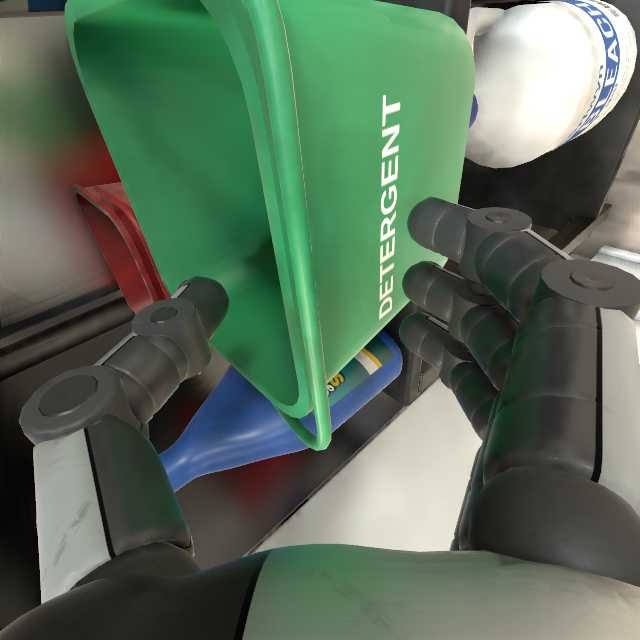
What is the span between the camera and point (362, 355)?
0.289 m

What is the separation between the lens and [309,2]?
4.11 inches

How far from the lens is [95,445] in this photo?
7.4 cm

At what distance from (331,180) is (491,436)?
0.094 meters

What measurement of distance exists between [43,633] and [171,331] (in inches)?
2.97

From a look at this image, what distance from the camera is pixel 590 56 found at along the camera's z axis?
360mm

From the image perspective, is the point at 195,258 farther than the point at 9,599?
No

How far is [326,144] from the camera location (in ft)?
0.370

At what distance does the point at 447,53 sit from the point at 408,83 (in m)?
0.034

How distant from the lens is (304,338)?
0.116 m

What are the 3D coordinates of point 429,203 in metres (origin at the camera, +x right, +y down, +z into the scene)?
(0.034, -0.036, 0.112)

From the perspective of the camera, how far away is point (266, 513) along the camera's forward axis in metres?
0.351

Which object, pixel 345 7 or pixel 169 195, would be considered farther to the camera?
pixel 169 195

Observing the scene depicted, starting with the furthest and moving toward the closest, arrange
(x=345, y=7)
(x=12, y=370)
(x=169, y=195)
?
(x=12, y=370) → (x=169, y=195) → (x=345, y=7)

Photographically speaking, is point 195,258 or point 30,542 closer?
point 195,258

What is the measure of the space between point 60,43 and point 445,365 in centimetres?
42.9

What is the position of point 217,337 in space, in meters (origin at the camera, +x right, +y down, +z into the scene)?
(-0.065, 0.011, 0.231)

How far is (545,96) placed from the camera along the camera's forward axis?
359 mm

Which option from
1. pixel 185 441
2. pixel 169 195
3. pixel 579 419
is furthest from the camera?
pixel 185 441

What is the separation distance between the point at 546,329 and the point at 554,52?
42.9 centimetres

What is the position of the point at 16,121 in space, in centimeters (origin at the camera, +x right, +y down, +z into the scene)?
(-27.3, -17.9, 32.7)

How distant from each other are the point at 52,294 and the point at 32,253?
0.161 feet

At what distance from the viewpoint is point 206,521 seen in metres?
0.350
